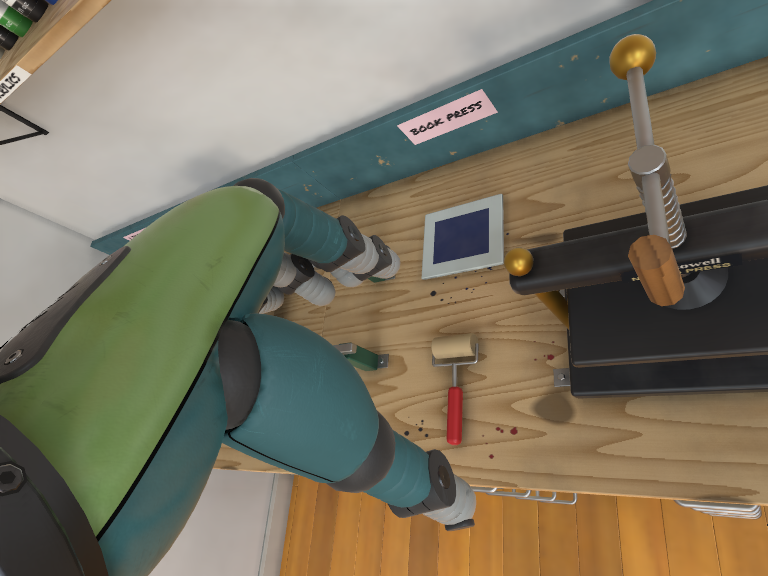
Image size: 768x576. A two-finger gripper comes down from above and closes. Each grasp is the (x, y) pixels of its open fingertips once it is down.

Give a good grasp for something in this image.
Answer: [[445, 377], [471, 378]]

